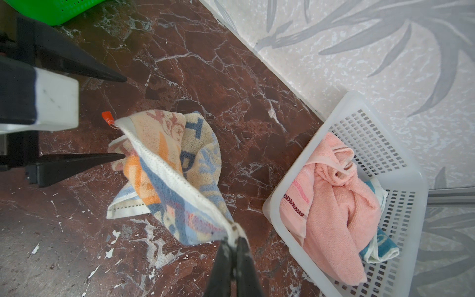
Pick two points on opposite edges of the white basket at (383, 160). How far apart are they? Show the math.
Real span ≈ 26.9 cm
Edges: (304, 148), (411, 278)
Span in pixels = √((411 - 304)² + (278 - 148)²) = 168 px
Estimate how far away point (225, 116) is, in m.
0.361
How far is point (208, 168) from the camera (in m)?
0.251
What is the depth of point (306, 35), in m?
0.382
